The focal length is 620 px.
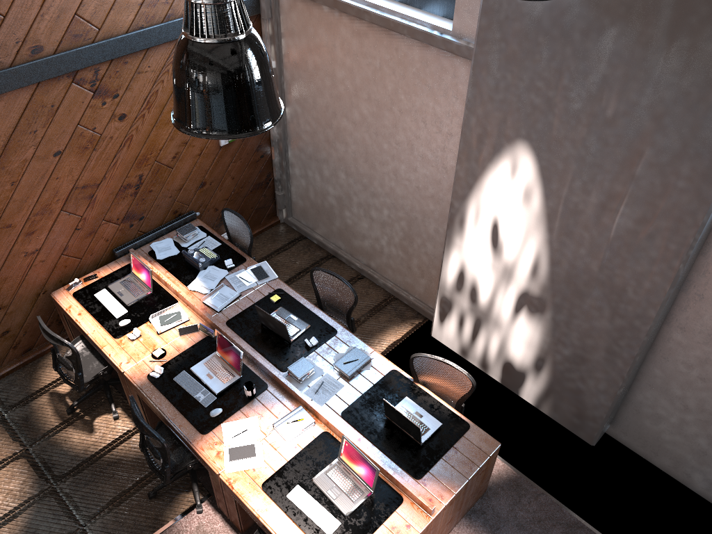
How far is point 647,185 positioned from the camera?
4035 mm

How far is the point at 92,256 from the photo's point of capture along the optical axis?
6.33 metres

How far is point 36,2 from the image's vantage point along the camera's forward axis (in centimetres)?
481

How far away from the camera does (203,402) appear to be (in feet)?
16.8

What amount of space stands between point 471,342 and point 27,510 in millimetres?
4223

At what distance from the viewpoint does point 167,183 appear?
259 inches

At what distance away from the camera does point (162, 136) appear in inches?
246

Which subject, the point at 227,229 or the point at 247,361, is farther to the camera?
the point at 227,229

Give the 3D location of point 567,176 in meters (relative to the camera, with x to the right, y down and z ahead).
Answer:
(1.52, -0.65, 4.44)

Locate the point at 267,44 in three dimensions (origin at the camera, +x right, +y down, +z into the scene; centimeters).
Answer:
(-94, -237, 656)

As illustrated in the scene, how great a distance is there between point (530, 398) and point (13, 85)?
526 cm

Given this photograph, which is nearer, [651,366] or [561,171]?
[561,171]

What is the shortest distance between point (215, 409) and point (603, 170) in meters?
3.47

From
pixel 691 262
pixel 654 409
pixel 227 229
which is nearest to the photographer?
pixel 691 262

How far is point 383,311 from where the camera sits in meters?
6.99

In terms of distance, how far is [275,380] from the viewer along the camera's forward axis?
5289 mm

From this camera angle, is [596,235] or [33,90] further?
[33,90]

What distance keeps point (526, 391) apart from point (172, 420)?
3.24 meters

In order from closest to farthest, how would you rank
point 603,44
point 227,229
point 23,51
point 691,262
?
point 603,44, point 691,262, point 23,51, point 227,229

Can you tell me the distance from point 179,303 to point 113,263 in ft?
3.21

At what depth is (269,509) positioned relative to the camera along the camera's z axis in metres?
4.45

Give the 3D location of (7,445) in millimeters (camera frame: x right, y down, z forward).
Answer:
(-3176, 1628, 5628)

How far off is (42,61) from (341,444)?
12.8 ft
